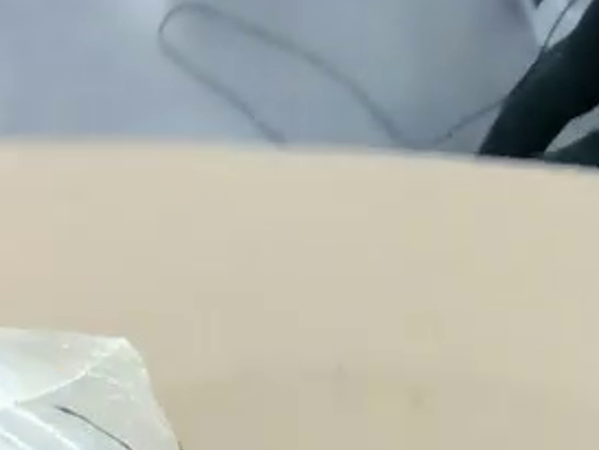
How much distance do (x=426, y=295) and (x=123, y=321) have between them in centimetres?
21.9

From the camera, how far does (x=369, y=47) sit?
1874 millimetres

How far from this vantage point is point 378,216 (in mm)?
593

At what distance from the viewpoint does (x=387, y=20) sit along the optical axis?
192.5cm

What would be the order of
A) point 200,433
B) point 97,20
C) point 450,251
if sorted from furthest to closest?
point 97,20 > point 450,251 > point 200,433

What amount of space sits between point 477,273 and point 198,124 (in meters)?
1.160

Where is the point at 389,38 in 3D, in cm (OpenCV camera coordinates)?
(22.3, -45.6, 190.3)

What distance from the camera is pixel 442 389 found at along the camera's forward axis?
55.1 centimetres

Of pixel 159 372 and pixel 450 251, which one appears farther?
pixel 450 251

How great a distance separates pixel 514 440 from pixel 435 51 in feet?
4.922

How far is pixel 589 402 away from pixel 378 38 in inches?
56.59

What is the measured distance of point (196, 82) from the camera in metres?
1.715

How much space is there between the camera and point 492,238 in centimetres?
61.1

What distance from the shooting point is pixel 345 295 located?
0.561 m

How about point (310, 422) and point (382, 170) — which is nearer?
point (310, 422)

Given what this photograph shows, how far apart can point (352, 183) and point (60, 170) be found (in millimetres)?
214

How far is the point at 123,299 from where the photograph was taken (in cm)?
52.1

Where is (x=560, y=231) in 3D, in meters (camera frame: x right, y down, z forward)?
(0.214, 0.000, 0.632)

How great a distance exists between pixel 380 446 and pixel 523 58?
167.1 cm

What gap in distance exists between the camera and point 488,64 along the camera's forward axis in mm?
1951

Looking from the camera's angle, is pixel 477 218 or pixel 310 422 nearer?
pixel 310 422

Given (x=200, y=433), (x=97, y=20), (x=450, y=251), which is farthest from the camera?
(x=97, y=20)

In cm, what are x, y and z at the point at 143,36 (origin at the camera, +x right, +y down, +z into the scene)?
(-33.8, -43.0, 173.5)
